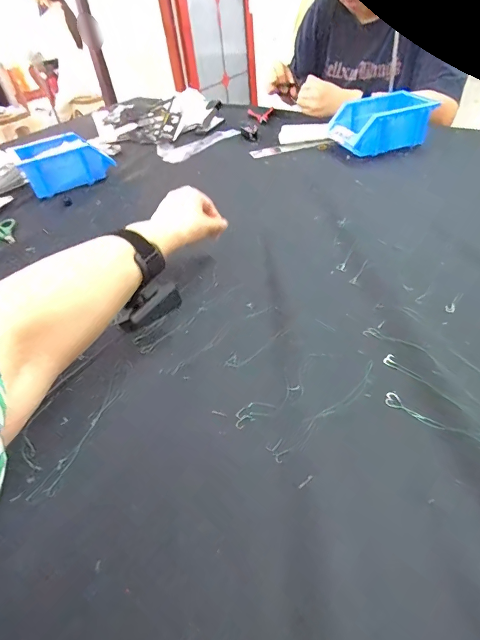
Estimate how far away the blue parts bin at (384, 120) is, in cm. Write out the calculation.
Edges: (328, 130), (439, 105)
Physical span ≈ 23.6 cm
Apparent span = √((439 − 328)² + (130 − 105)²) = 114 px
Focal length ≈ 380 px
Distance = focal length × physical span ÷ apparent span = 380 × 23.6 ÷ 114 = 78.7 cm
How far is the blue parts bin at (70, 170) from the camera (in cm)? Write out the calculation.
Edges: (26, 181), (111, 157)
Physical span ≈ 18.9 cm
Apparent span = √((111 − 26)² + (181 − 157)²) = 88 px
Distance = focal length × physical span ÷ apparent span = 380 × 18.9 ÷ 88 = 81.6 cm
